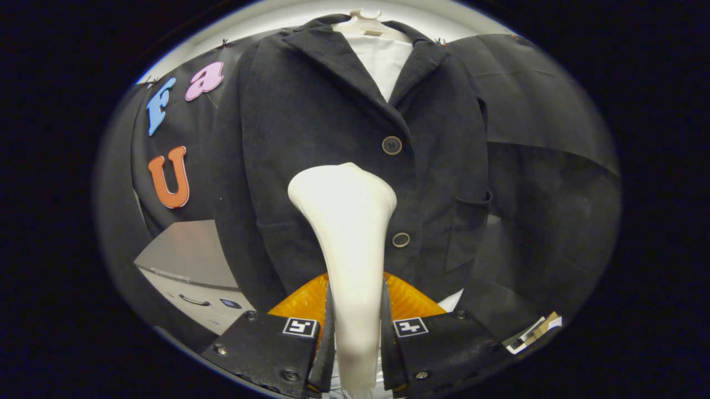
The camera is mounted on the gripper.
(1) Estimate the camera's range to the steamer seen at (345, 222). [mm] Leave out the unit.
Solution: 125
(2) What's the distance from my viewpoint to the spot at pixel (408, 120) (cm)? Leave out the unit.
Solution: 18.3
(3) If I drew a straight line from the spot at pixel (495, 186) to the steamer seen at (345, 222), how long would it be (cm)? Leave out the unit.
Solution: 82.9
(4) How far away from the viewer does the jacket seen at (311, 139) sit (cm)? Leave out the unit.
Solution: 16.4
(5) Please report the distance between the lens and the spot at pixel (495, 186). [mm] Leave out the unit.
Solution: 647
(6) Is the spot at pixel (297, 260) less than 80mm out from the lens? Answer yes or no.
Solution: No
